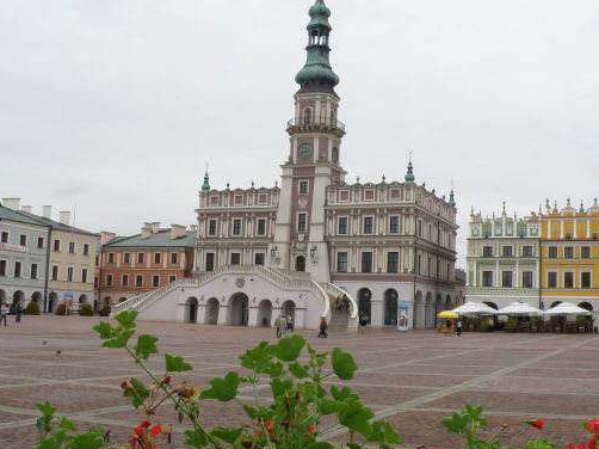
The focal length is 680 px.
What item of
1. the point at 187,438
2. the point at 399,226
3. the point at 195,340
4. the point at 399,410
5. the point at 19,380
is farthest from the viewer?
the point at 399,226

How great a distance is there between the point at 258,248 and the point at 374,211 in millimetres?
11890

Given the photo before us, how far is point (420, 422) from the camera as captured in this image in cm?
885

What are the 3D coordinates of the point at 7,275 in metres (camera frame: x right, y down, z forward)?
(-26.34, 4.64, 62.19)

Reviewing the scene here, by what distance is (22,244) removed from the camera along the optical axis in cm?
6386

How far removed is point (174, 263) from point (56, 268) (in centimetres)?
1257

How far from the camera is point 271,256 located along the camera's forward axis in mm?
60907

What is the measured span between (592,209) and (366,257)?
21.6 meters

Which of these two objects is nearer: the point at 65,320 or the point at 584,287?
the point at 65,320

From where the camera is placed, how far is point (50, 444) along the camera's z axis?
2.46 metres

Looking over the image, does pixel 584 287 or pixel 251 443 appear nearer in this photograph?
pixel 251 443

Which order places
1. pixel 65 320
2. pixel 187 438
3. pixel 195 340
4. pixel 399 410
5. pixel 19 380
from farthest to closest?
pixel 65 320
pixel 195 340
pixel 19 380
pixel 399 410
pixel 187 438

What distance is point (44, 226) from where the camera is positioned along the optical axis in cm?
6579

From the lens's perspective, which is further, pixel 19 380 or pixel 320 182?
pixel 320 182

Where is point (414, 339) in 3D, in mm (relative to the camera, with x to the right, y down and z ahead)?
(6254, 6253, 36187)

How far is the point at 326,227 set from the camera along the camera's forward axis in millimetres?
60074

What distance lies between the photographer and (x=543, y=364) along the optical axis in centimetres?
1892

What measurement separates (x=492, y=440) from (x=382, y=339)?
109 feet

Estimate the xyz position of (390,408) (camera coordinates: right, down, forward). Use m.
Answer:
(1.37, 2.77, 9.98)

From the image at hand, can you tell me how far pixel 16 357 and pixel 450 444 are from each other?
1375 centimetres

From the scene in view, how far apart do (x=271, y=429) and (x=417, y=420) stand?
256 inches

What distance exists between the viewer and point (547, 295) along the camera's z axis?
60959mm

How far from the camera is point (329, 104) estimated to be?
60952 mm
